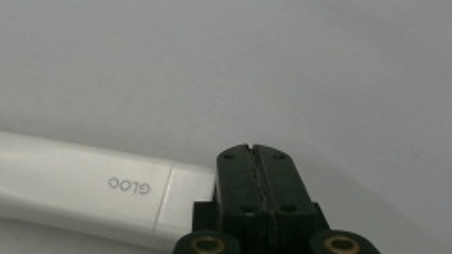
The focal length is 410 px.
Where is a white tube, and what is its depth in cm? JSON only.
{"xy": [115, 194], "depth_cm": 8.8}
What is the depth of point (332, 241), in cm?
6.9
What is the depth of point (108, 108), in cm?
13.4
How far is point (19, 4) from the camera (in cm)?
15.9
